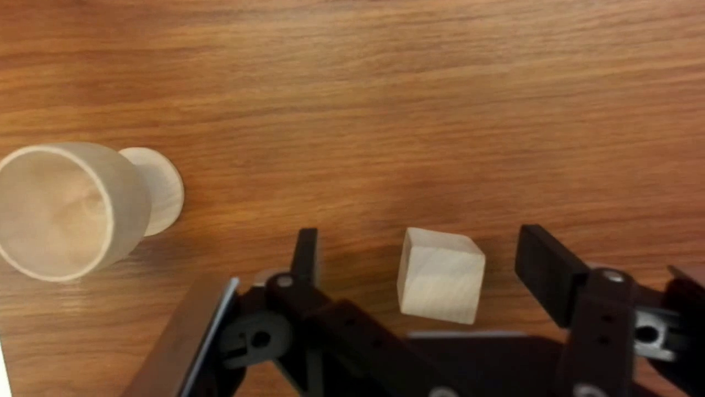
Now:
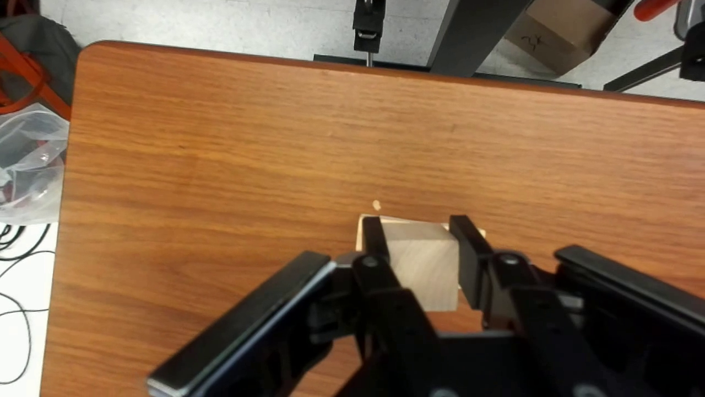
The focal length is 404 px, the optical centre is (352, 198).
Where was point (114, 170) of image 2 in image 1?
out of view
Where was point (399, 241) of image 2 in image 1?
moved
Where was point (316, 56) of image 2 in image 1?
out of view
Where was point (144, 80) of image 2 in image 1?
out of view
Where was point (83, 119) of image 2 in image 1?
out of view
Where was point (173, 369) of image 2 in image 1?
on the gripper
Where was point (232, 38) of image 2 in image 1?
out of view
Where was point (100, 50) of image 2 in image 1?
out of view
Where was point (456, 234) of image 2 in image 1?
on the gripper
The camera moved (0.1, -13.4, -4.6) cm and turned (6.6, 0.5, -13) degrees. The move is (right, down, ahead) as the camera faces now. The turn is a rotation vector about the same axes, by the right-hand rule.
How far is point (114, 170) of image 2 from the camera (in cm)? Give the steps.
In image 1: out of view, so can't triangulate
Estimated depth ≈ 24.5 cm
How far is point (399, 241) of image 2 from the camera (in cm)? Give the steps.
In image 1: it moved, so can't triangulate
Estimated depth ≈ 15.9 cm
